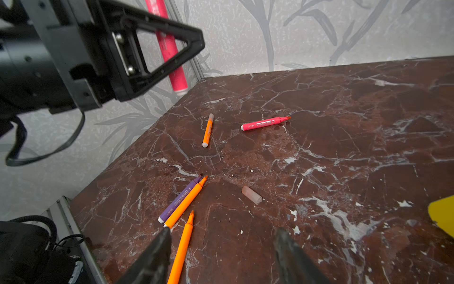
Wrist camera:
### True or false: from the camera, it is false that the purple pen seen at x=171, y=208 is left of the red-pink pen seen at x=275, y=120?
false

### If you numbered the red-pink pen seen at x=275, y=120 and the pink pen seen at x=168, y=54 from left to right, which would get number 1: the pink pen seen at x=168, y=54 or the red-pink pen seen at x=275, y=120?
the pink pen

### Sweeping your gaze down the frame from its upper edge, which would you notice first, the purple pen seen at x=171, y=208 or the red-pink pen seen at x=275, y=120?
the red-pink pen

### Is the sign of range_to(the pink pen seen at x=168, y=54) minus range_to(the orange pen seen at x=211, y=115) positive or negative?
negative

